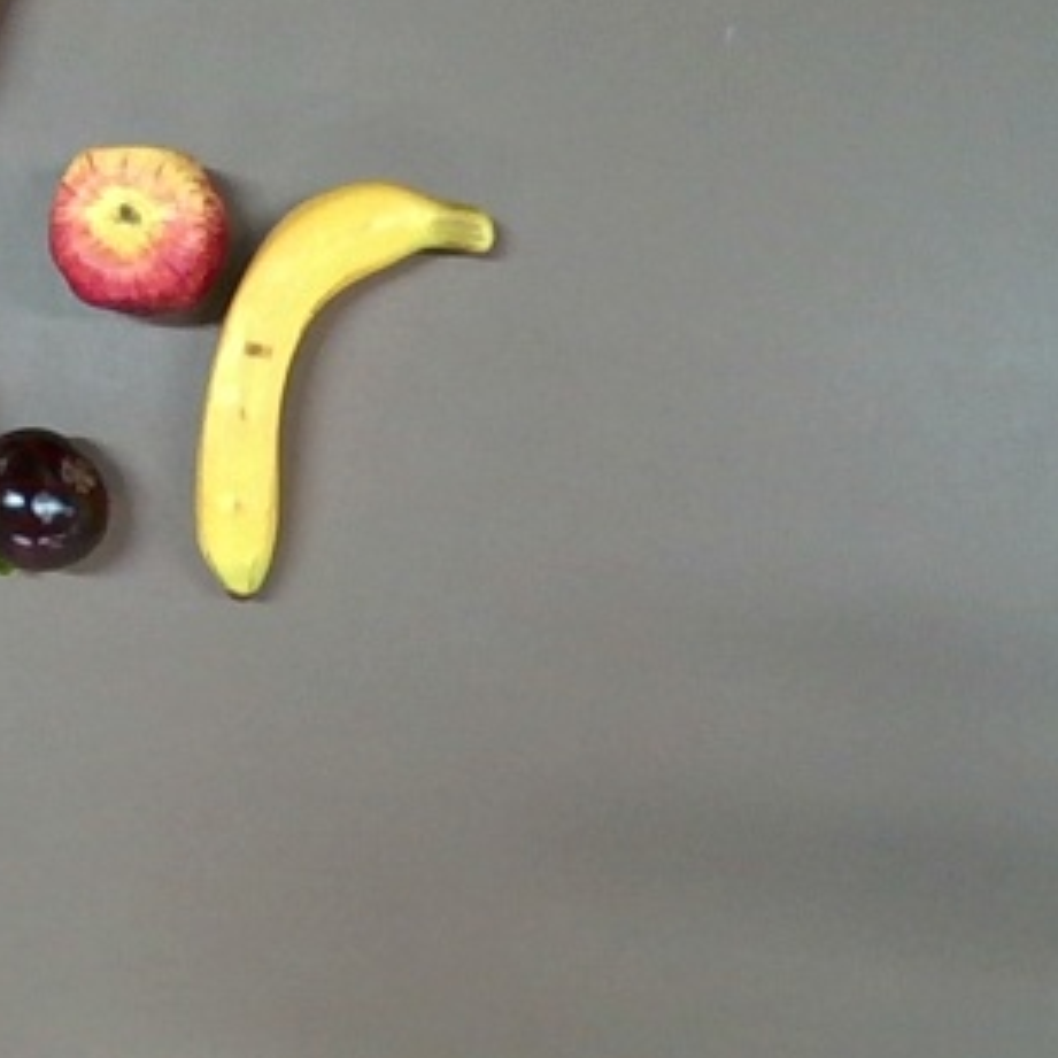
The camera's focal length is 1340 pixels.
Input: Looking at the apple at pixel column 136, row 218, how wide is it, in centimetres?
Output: The apple at pixel column 136, row 218: about 6.7 cm.
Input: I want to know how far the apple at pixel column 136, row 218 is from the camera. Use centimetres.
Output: Roughly 52.0 cm from the viewpoint.
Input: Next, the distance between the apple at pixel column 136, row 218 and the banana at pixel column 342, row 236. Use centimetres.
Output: Estimated: 8.4 cm.
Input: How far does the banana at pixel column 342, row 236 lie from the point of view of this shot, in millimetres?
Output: The camera is 544 mm from the banana at pixel column 342, row 236.
